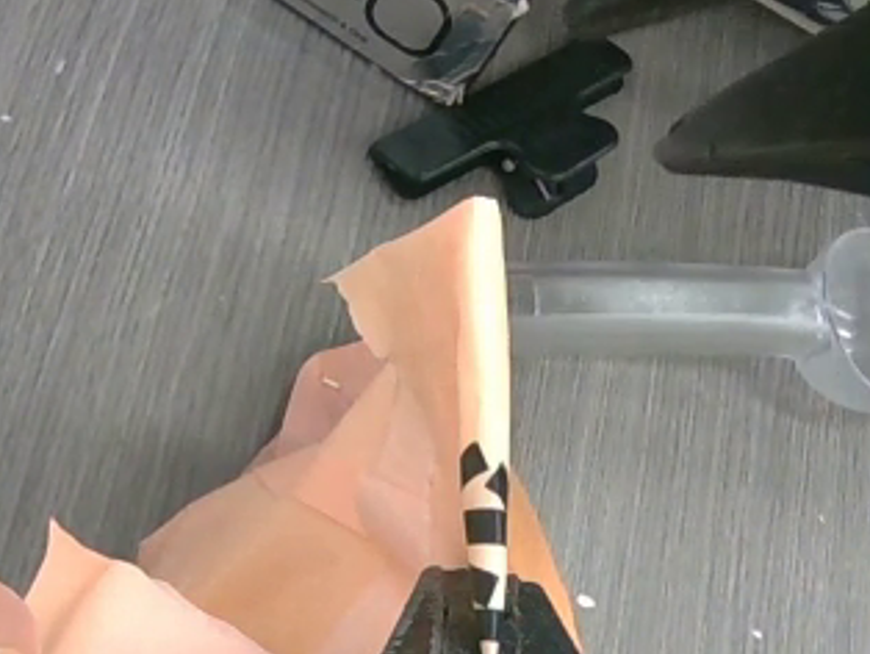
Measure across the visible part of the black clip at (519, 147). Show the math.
Real span ≈ 4.3 cm
Edges: (489, 87), (551, 211)
Apparent span = √((551 - 489)² + (211 - 87)²) = 139 px
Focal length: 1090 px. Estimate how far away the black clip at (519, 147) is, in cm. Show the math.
Distance from the camera = focal length · real span / apparent span = 1090 · 4.3 / 139 = 33.7 cm
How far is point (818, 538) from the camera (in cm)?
36.3
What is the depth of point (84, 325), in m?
0.277
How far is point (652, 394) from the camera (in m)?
0.347
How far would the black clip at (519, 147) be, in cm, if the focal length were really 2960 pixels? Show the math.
Distance from the camera = focal length · real span / apparent span = 2960 · 4.3 / 139 = 91.6 cm
